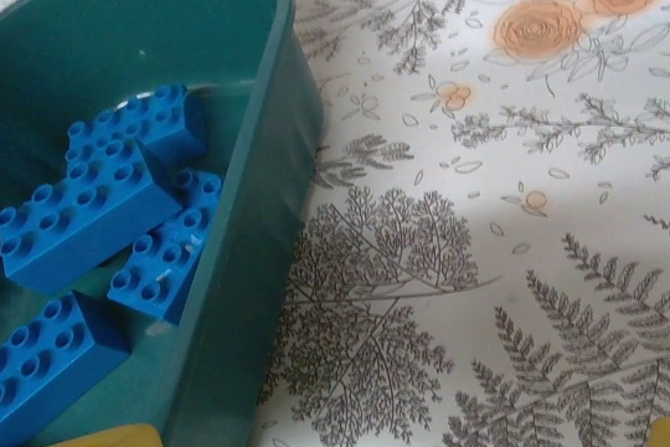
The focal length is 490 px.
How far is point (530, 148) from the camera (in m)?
0.199
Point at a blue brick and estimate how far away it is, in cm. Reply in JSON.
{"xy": [55, 356], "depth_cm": 18.6}
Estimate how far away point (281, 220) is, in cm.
17.9
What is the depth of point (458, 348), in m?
0.172
